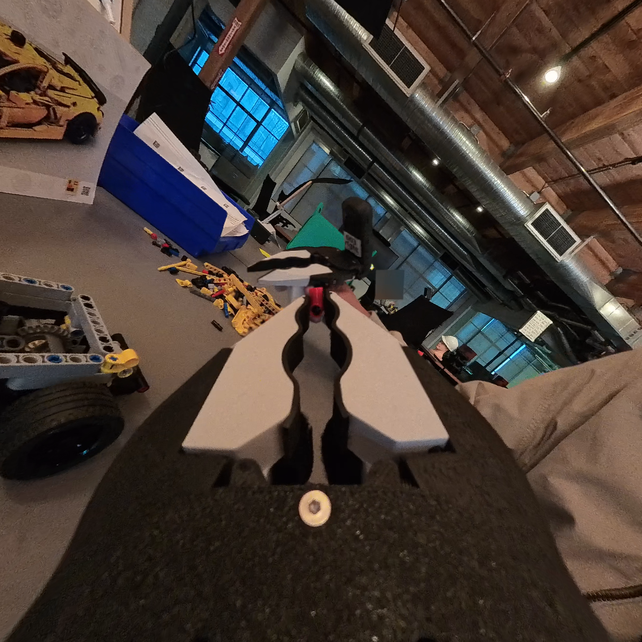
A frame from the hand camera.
The z-distance from the camera to the spot at x=70, y=536 is 12.1 cm.
The range offset of the desk at x=104, y=264 beyond the red pin at x=315, y=303 is 15.5 cm.
Of the spot at x=630, y=554 and the spot at x=494, y=122, the one with the larger depth is the spot at x=494, y=122.
